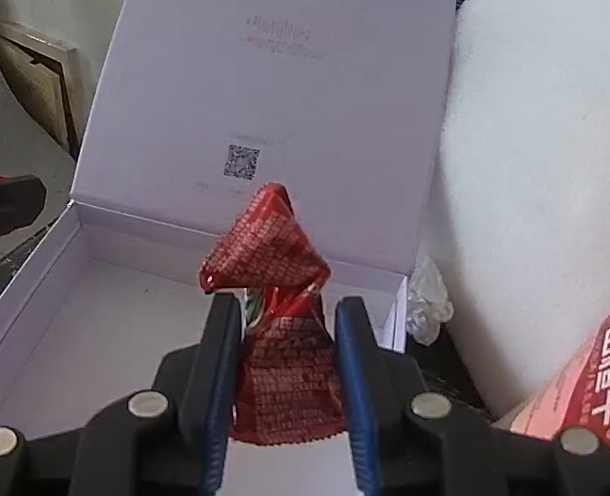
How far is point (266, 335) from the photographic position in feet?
0.374

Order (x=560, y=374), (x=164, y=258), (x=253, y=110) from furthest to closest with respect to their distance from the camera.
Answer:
(x=164, y=258)
(x=253, y=110)
(x=560, y=374)

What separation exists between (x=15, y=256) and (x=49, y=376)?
117 millimetres

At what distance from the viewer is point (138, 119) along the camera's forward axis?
298 mm

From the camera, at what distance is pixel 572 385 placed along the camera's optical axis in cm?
16.3

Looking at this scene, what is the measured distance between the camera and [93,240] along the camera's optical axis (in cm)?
32.7

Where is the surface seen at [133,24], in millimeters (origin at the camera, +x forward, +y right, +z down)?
(299, -116, -148)

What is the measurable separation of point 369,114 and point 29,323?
0.246m

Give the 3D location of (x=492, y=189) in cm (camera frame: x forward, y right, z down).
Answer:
(25.6, 10.2, -3.0)

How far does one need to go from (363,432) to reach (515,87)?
0.730 ft

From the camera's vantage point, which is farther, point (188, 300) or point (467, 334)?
point (188, 300)

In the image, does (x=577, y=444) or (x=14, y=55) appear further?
(x=14, y=55)

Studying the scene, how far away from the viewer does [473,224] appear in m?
0.271

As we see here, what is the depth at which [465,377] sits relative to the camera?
307 millimetres

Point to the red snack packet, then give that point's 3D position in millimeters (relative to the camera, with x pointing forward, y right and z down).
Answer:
[280, 323], at (115, -6, 18)

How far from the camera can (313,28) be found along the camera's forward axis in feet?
0.939

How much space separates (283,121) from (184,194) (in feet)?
0.244

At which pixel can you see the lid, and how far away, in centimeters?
[288, 54], 28.8 centimeters

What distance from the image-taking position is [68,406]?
0.266 m
